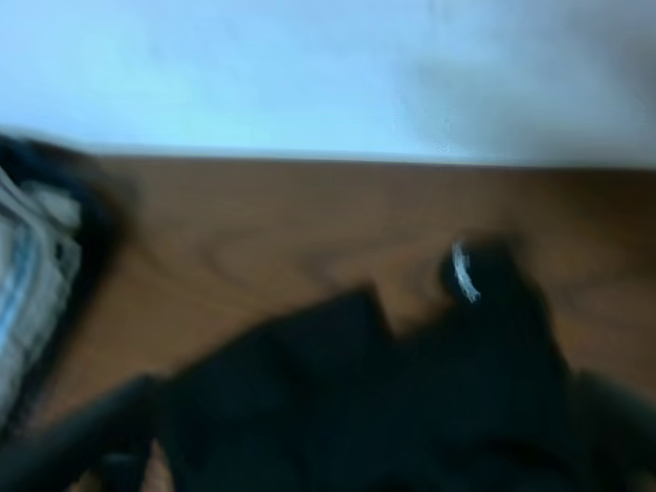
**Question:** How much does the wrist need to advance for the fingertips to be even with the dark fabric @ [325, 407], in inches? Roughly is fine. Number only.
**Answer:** 7

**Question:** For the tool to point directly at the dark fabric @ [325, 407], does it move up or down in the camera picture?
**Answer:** down

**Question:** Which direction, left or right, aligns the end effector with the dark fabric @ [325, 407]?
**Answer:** left

